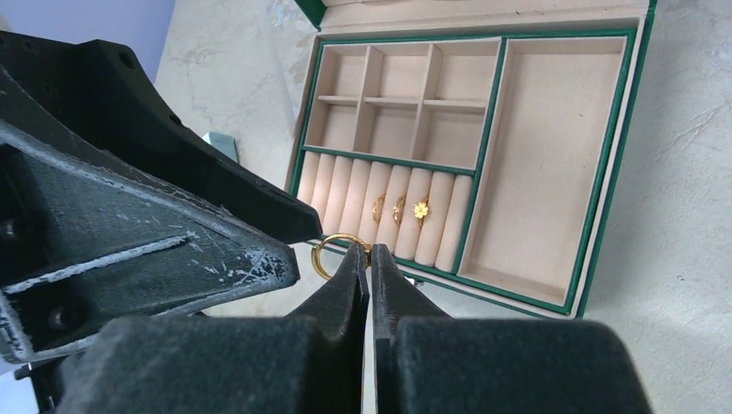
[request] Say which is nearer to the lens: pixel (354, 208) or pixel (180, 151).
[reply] pixel (180, 151)
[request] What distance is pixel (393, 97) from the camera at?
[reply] 28.2 cm
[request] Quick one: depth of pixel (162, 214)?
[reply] 11.2 cm
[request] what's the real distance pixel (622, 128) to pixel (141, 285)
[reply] 22.7 cm
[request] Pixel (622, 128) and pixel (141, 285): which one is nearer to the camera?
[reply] pixel (141, 285)
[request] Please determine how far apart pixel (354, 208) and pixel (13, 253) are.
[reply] 19.4 cm
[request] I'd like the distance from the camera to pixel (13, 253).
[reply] 10.8 cm
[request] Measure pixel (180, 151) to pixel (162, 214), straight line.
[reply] 5.3 cm
